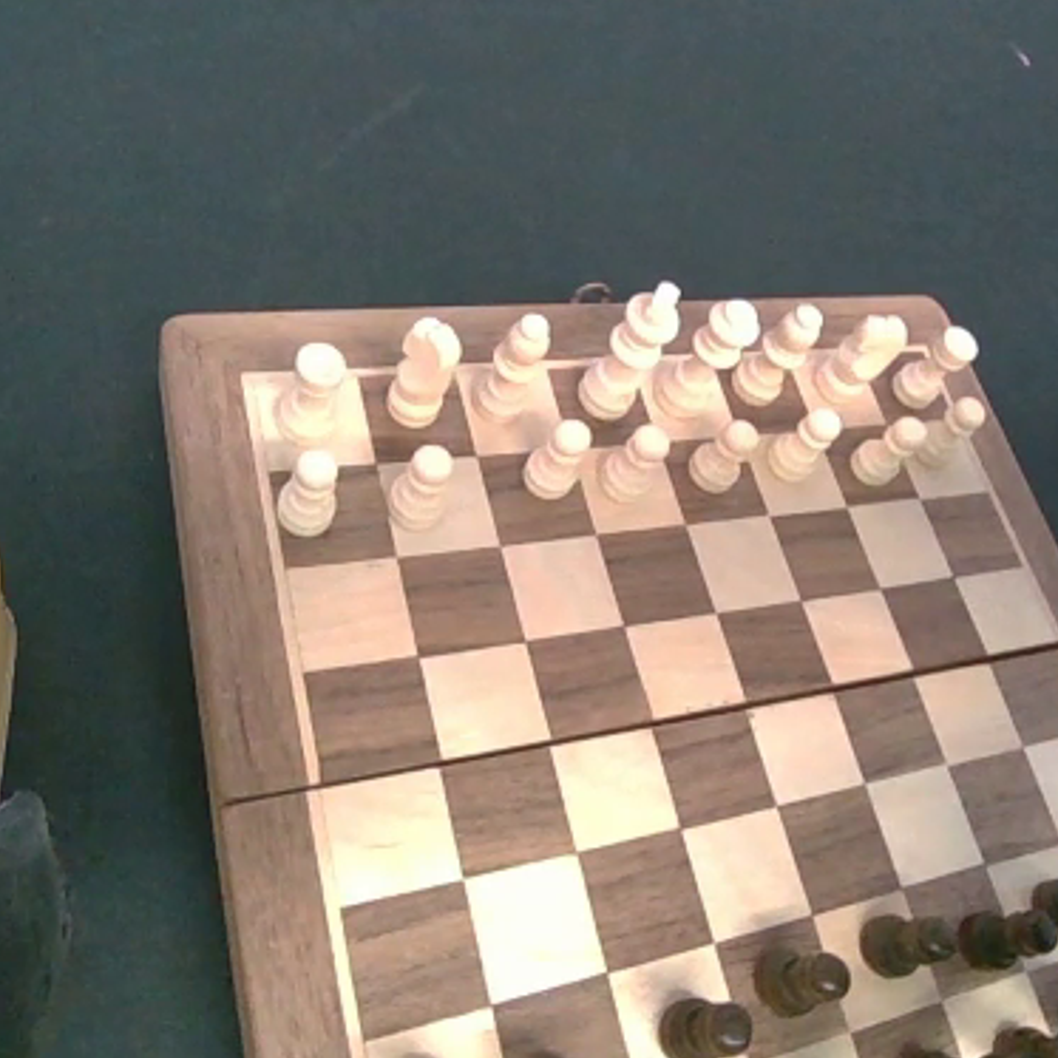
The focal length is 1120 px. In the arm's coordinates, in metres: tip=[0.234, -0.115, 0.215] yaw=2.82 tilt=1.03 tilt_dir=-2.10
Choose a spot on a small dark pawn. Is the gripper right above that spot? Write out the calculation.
Small dark pawn: at (798, 982)
Going straight down, the gripper lands at: (303, 1049)
Error right in the image ≈ 0.116 m
Error up in the image ≈ 0.019 m
Image right, in the arm's axes = (cos(yaw), sin(yaw)) = (cos(2.82), sin(2.82)) = (-0.949, 0.316)
Image up, in the arm's axes = (-sin(yaw), cos(yaw)) = (-0.316, -0.949)
Move = error right × image right + error up × image up = 0.116 × (-0.949, 0.316) + 0.019 × (-0.316, -0.949) = (-0.116, 0.019) m
Target = tip + move = (0.234, -0.115) + (-0.116, 0.019) = (0.118, -0.096) m
Distance to move = √((-0.116)² + 0.019²) = 0.118 m
Lined up (within 0.02 m)? 0.118 ≥ 0.02, so no
